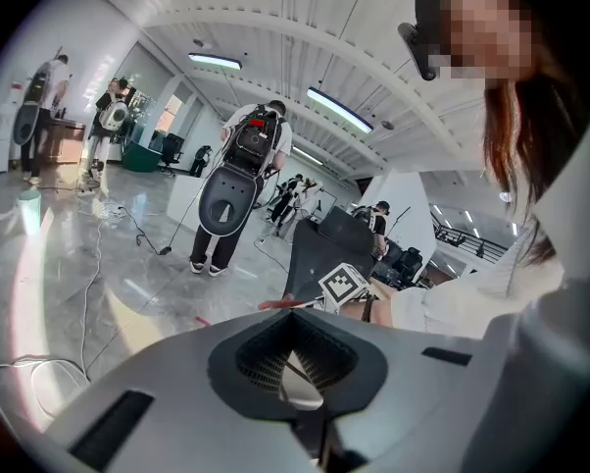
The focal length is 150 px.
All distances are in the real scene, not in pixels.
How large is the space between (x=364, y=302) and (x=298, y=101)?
12.898 ft

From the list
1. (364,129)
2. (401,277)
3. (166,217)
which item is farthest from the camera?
(401,277)

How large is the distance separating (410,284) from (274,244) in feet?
11.815

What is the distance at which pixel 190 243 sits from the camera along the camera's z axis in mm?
1552

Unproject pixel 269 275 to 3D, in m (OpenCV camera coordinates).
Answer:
(-0.342, 0.514, 1.908)

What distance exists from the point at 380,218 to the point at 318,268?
169.1 cm

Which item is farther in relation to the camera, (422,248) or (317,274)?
(422,248)

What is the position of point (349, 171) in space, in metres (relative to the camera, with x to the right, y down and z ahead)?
(1.888, -2.255, 4.745)

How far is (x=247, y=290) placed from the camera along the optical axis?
142.4cm

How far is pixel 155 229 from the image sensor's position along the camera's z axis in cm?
134.0

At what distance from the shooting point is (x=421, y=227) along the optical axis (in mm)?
3775

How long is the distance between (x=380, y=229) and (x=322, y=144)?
368.6 cm

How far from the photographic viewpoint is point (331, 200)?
15.929ft

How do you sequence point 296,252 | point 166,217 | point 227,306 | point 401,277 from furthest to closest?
point 401,277, point 166,217, point 227,306, point 296,252

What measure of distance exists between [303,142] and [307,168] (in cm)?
89.5

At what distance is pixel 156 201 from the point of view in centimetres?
183.4

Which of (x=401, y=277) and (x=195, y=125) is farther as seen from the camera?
(x=195, y=125)

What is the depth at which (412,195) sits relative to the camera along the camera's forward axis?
11.231 feet

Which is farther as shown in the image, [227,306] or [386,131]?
[386,131]

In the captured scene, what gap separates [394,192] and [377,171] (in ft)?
2.632

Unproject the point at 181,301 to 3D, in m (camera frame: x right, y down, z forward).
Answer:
(-0.844, 0.491, 0.892)

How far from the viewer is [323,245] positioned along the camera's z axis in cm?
75.1

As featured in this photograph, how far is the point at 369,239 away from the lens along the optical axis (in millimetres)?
817
